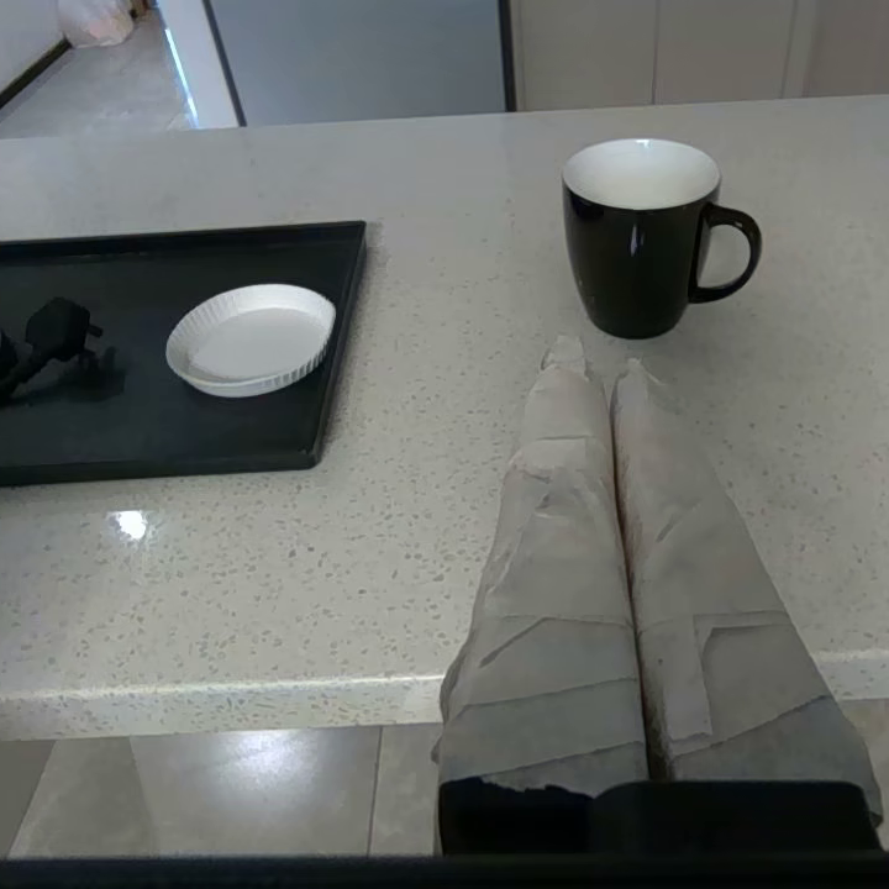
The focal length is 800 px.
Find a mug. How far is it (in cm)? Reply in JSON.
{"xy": [645, 235], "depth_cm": 42.6}
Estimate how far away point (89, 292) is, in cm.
53.4
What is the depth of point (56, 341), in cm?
45.5
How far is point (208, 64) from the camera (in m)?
1.56
